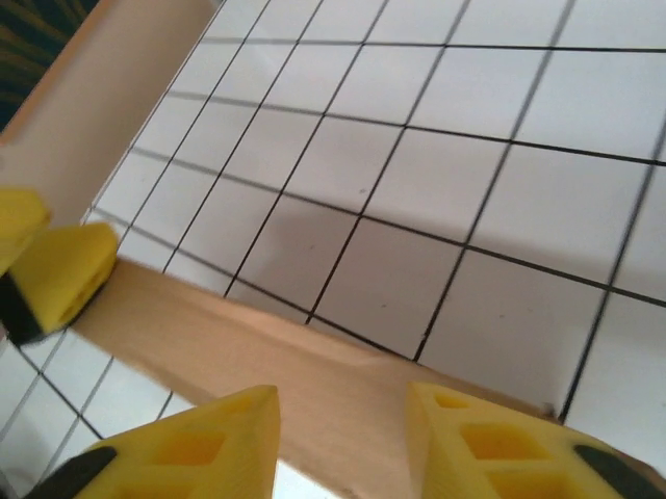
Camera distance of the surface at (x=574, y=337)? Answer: Around 269 mm
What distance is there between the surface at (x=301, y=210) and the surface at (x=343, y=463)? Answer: Around 294 mm
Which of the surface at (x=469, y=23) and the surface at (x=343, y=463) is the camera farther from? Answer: The surface at (x=469, y=23)
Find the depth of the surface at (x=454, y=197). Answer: Around 345 mm
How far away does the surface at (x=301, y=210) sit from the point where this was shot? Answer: Around 411 mm
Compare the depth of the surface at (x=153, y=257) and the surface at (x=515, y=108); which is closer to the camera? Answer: The surface at (x=515, y=108)
